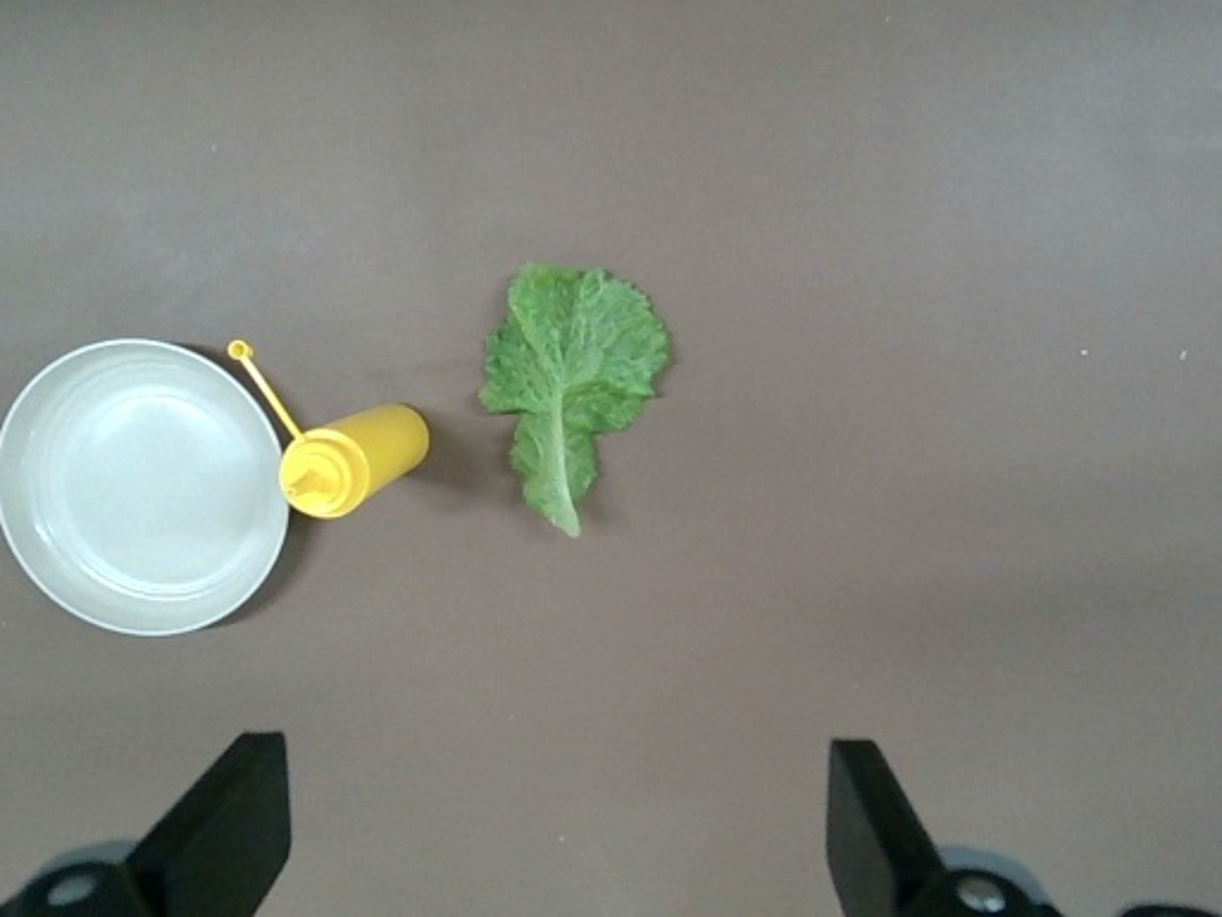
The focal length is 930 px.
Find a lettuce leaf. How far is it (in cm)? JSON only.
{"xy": [572, 379], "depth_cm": 59.0}
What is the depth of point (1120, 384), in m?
0.60
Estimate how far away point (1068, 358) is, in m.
0.60
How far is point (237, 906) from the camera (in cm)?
13.0
